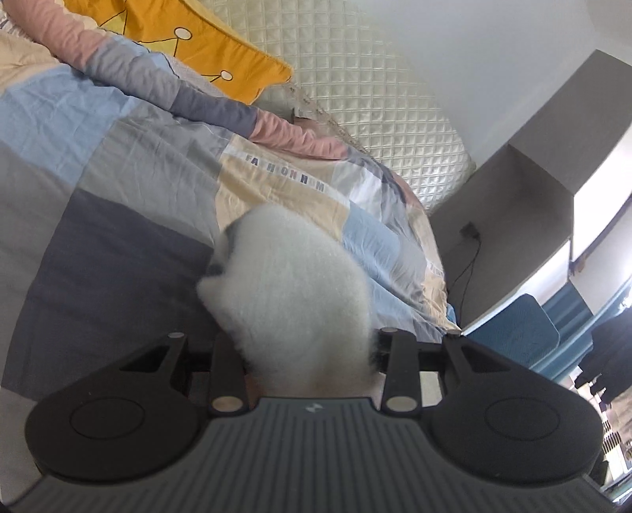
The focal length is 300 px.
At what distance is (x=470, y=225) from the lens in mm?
1604

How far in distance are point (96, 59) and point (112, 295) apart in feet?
1.241

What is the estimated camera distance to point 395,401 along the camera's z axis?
63 millimetres

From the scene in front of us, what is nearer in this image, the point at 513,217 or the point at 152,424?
the point at 152,424

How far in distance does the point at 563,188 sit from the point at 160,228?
148.6 centimetres

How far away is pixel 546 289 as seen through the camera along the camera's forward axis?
1.549 meters

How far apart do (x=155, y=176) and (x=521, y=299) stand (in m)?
1.682

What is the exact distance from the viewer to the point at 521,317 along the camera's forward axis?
49.89 inches

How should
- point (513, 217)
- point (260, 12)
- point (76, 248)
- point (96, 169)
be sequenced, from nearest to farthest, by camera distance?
point (76, 248), point (96, 169), point (260, 12), point (513, 217)

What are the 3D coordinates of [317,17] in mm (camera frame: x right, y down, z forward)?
(3, -697, 705)

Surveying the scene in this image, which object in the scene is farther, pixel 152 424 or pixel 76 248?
pixel 76 248

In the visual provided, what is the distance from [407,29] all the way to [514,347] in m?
1.534

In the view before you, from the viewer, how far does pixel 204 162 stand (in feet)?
1.252

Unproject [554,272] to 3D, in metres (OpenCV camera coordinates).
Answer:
(1.488, 0.160, 1.411)

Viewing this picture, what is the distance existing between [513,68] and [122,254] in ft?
5.425

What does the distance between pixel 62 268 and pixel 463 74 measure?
4.668 ft

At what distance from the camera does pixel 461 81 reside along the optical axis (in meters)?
1.045

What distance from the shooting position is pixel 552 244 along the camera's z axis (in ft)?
4.087

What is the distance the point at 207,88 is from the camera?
484 mm

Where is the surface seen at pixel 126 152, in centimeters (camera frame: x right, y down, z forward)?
(-21.5, -10.7, 27.6)

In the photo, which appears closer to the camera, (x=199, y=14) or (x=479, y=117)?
(x=199, y=14)

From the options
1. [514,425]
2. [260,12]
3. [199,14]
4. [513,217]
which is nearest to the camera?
[514,425]

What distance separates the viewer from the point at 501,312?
1357 mm
